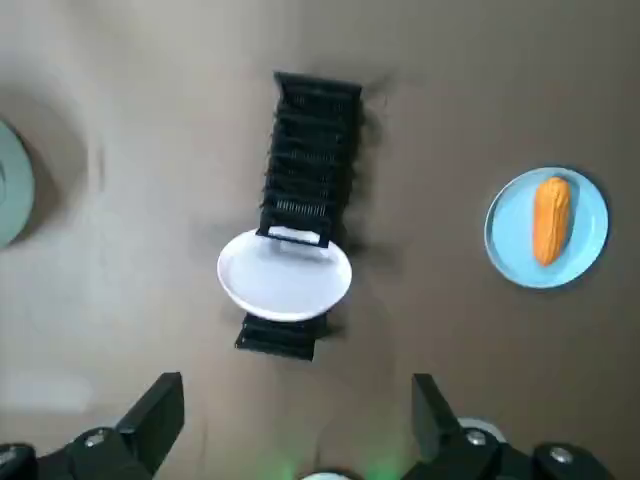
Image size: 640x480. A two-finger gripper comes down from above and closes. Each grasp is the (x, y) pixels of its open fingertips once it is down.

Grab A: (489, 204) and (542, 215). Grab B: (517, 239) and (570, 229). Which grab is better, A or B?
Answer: B

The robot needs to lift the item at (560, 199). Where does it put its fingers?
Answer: [[518, 214], [570, 228]]

